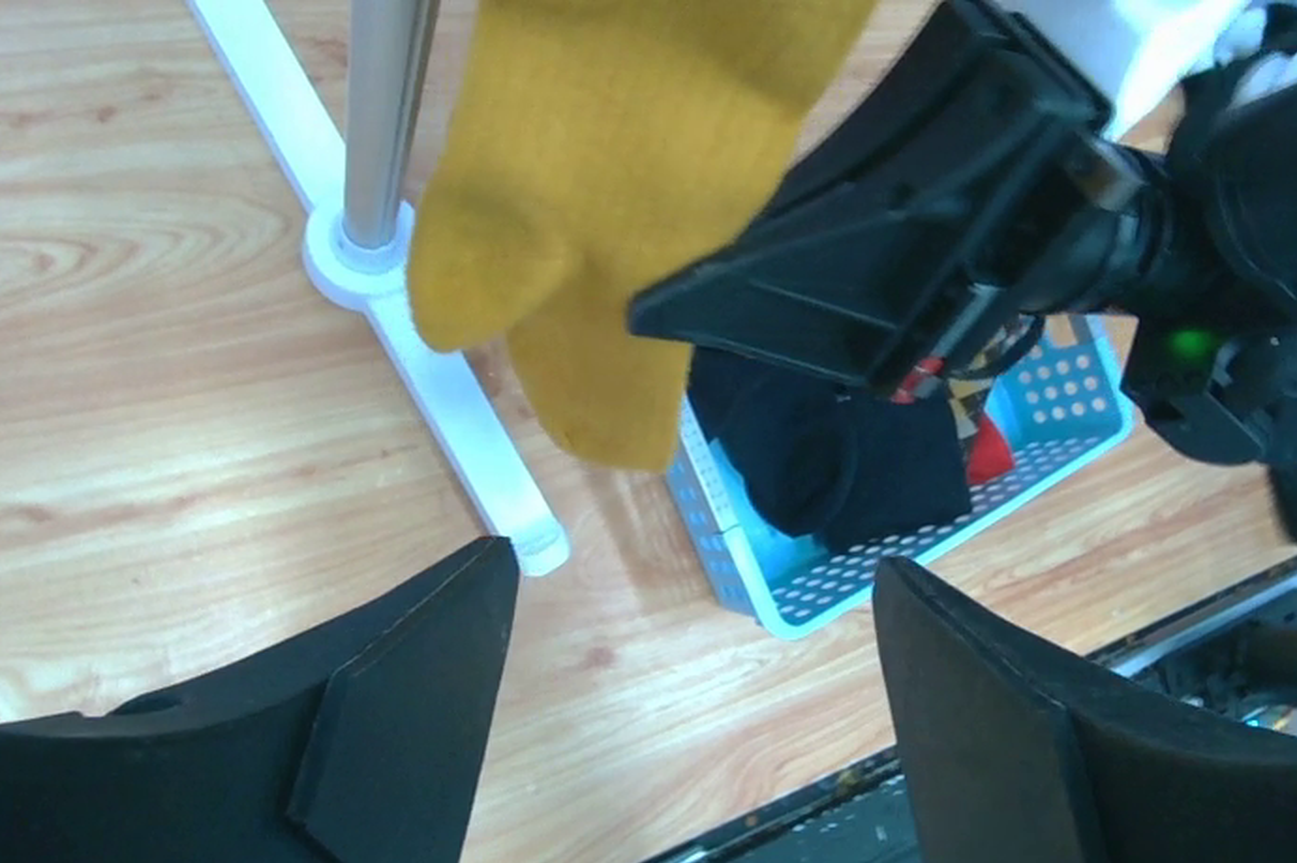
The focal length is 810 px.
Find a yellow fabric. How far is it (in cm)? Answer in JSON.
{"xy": [631, 107], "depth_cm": 19.2}
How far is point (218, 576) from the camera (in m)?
0.379
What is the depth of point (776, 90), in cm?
18.7
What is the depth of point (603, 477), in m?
0.458
